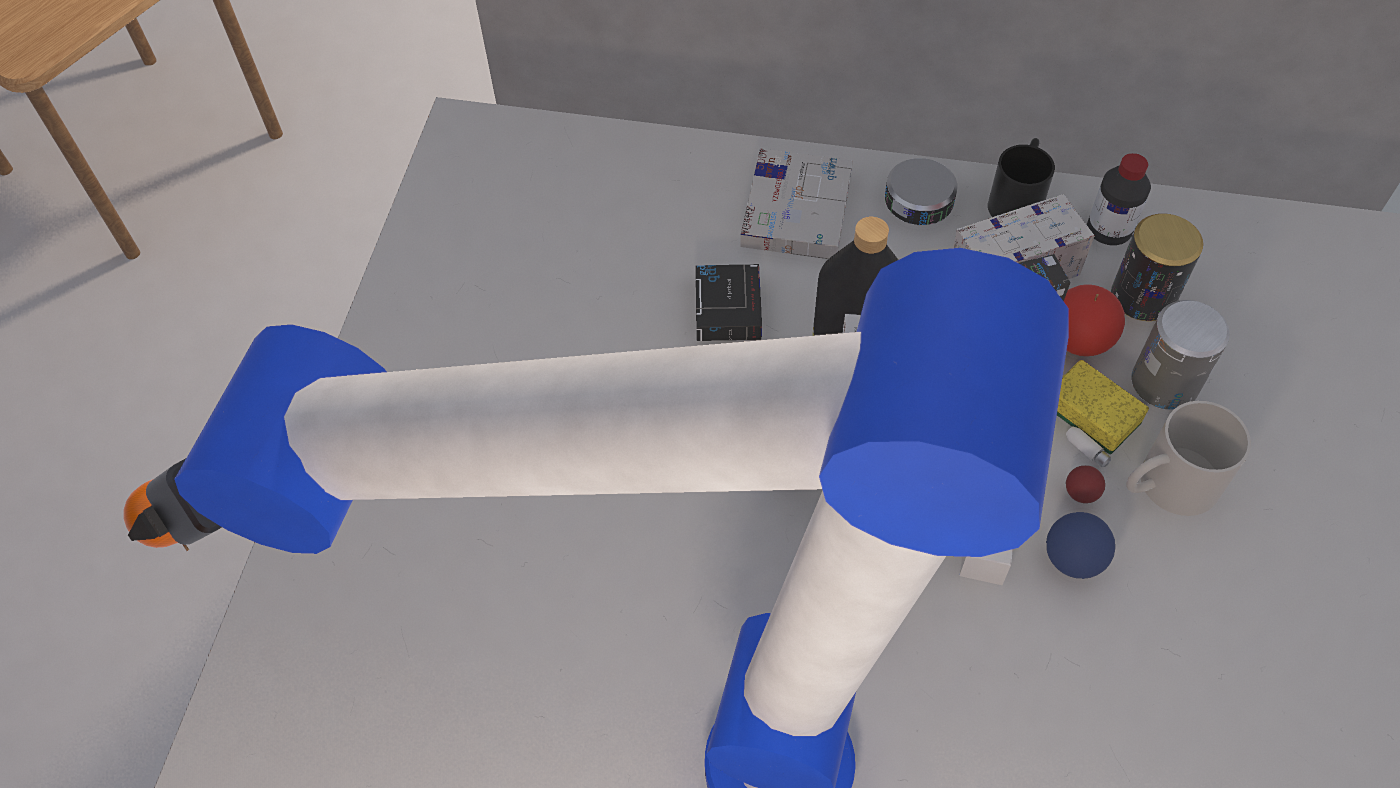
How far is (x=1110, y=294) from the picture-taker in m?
1.420

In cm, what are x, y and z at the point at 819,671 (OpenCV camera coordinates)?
(8.1, 18.8, 87.2)

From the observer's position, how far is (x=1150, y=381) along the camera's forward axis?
139.3 cm

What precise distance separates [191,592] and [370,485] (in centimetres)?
145.4

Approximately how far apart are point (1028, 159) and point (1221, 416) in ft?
1.332

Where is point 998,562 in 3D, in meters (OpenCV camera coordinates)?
(0.294, 0.166, 1.269)

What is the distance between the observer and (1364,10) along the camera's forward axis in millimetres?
1588

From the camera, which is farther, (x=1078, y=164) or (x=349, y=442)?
(x=1078, y=164)

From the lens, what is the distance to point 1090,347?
1415 mm

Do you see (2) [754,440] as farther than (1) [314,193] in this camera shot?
No

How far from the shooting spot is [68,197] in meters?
2.550

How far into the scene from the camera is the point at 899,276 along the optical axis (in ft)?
2.101

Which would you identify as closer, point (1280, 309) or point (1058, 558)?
point (1058, 558)

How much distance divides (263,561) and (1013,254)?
876 mm

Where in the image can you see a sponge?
(1099, 406)

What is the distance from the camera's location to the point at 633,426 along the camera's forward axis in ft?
2.243

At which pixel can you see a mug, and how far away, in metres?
(1021, 170), 1.566 metres

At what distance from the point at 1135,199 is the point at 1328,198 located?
0.557 metres

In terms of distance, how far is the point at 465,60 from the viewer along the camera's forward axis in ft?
9.003
